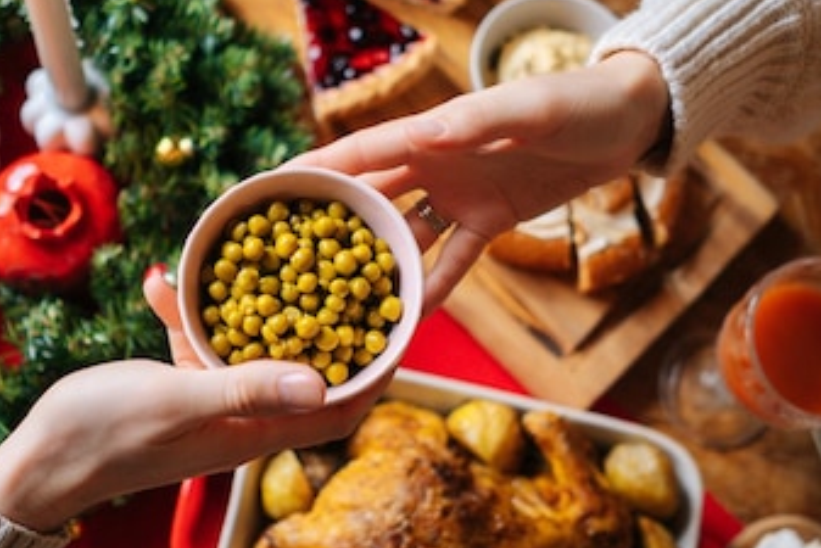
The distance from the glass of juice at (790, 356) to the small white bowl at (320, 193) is 40.5 cm.
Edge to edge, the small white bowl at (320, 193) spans 11.9 cm.
